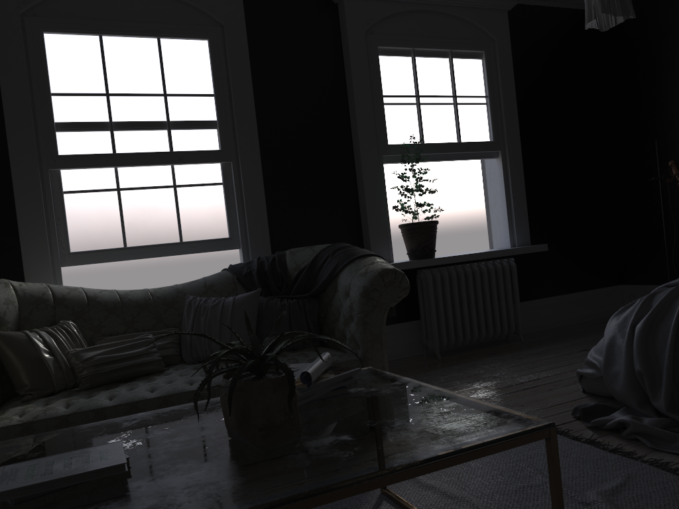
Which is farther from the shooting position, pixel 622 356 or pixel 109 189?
pixel 109 189

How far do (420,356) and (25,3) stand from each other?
4.28 meters

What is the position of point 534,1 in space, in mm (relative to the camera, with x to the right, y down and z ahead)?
(2096, -2841, 6309)

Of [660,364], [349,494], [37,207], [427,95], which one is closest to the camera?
[349,494]

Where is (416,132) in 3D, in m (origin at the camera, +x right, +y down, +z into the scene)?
(0.73, -1.27, 5.58)

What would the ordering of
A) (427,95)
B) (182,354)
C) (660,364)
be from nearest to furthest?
1. (660,364)
2. (182,354)
3. (427,95)

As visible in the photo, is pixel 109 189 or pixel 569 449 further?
pixel 109 189

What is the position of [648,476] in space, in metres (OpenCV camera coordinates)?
(1.29, 0.88, 2.45)

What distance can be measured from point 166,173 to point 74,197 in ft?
2.33

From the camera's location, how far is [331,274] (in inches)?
157

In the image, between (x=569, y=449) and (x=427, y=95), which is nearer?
(x=569, y=449)

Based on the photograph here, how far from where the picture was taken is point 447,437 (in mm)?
1547

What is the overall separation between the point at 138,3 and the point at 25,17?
2.67ft

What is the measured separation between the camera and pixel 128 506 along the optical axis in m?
1.32

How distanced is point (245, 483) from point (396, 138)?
178 inches

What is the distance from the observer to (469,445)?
1476 millimetres

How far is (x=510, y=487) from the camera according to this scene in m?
2.49

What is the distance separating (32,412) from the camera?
2.95 meters

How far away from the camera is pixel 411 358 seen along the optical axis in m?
5.50

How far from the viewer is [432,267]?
5730mm

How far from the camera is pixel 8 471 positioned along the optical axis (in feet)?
4.91

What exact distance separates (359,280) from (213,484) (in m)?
2.37

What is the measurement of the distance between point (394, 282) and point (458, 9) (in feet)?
11.3
